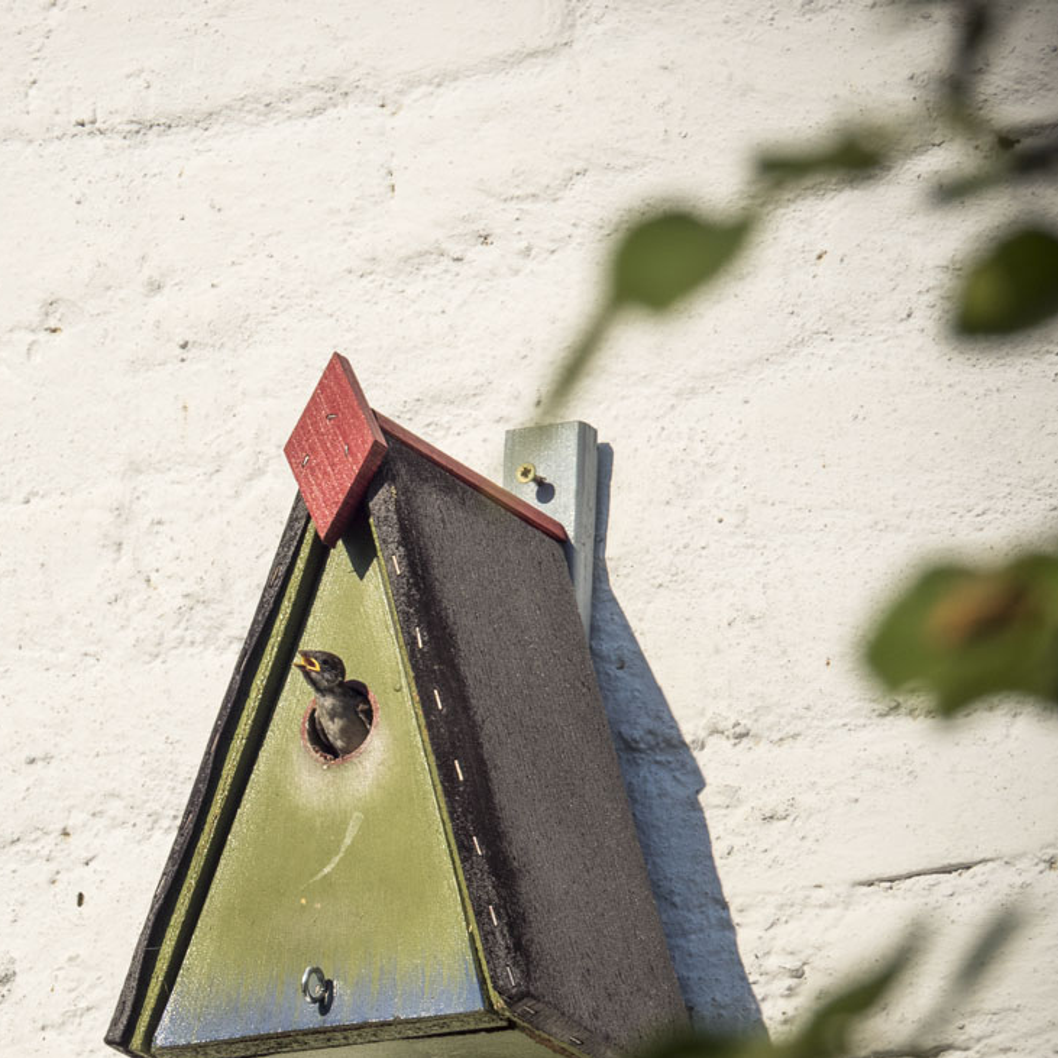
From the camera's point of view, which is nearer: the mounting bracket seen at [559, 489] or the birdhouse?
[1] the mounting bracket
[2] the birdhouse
2

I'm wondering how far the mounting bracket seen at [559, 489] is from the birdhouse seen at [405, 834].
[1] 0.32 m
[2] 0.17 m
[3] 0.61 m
1

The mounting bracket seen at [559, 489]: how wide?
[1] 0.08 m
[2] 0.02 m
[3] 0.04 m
3

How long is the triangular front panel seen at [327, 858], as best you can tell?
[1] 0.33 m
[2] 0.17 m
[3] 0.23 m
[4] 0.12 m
3

